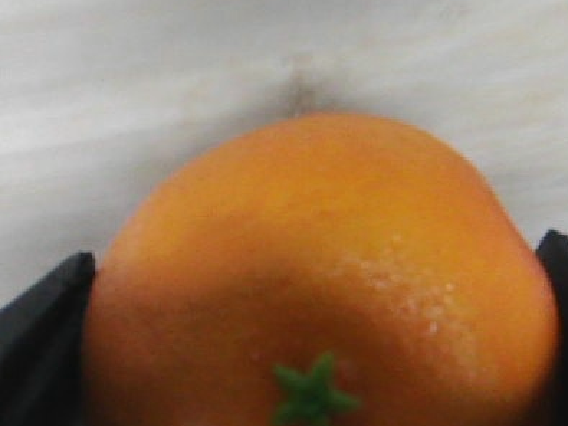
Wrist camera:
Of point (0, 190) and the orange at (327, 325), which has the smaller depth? The orange at (327, 325)
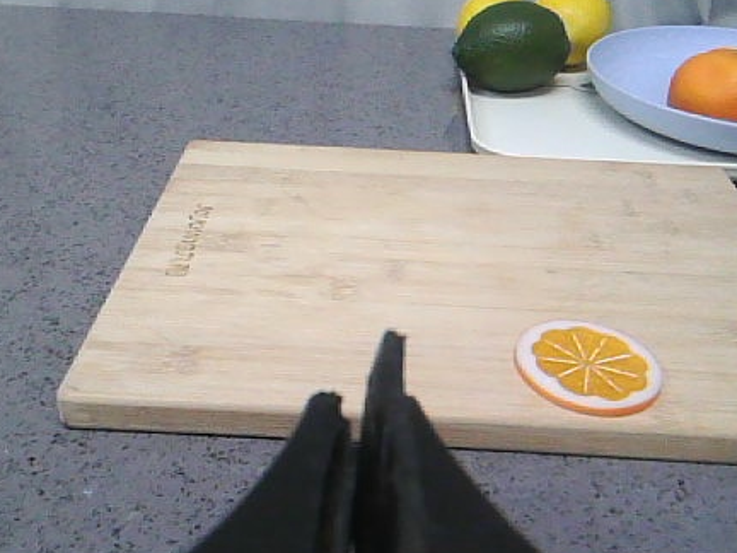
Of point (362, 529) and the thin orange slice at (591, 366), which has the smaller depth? Point (362, 529)
